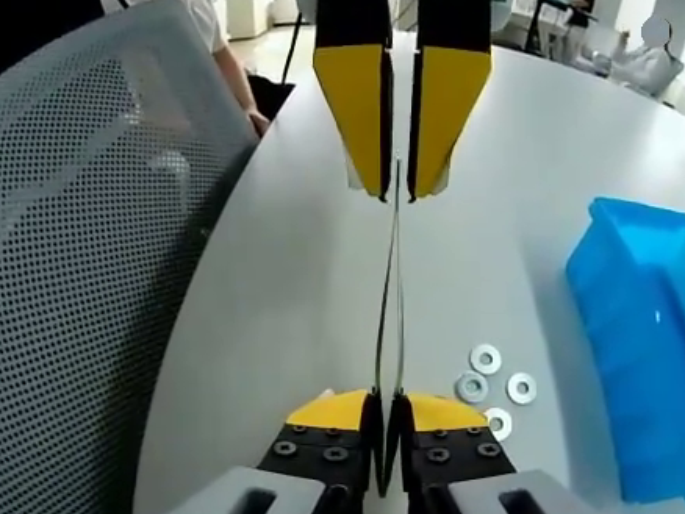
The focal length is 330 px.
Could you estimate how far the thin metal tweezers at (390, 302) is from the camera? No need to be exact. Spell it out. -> sixteen centimetres
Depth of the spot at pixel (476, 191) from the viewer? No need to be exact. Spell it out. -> twenty-two centimetres
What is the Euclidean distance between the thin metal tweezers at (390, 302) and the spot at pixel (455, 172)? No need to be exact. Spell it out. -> thirteen centimetres
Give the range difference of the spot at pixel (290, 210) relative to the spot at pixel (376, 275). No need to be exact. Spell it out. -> three centimetres
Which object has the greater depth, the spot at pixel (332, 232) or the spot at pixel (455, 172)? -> the spot at pixel (455, 172)
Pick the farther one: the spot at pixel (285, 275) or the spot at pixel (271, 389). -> the spot at pixel (285, 275)
